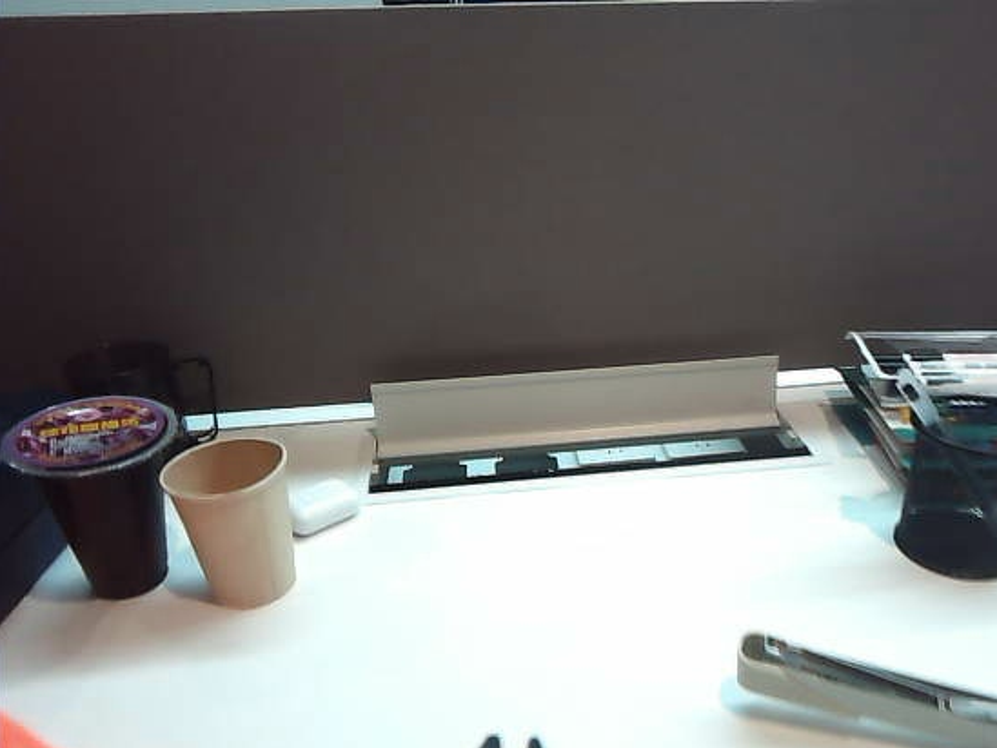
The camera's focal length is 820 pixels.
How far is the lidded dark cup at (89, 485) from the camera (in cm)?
53.2
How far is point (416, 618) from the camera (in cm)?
52.9
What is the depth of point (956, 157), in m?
0.736
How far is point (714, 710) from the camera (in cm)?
45.5
